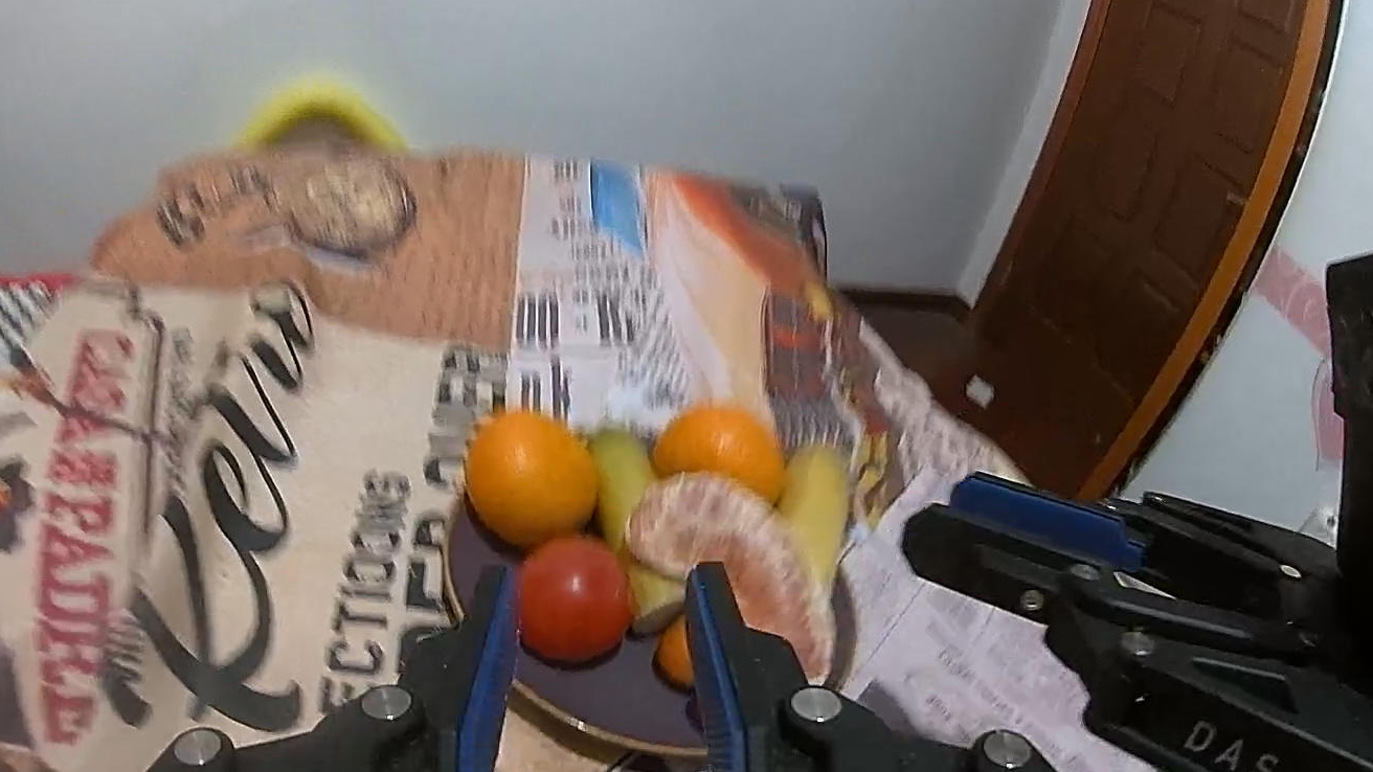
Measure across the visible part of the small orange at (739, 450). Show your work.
Actual span ≈ 6.0 cm
Opposite edges: (664, 431), (784, 462)
Apparent span = √((784 − 664)² + (462 − 431)²) = 124 px
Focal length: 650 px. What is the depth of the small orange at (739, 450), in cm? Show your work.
Depth = focal length × actual span / apparent span = 650 × 6.0 / 124 = 31.5 cm
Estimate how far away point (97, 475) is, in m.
0.242
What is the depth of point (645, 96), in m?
1.282
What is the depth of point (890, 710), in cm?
25.9
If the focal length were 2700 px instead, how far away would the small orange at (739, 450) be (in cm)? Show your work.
Depth = focal length × actual span / apparent span = 2700 × 6.0 / 124 = 130.6 cm
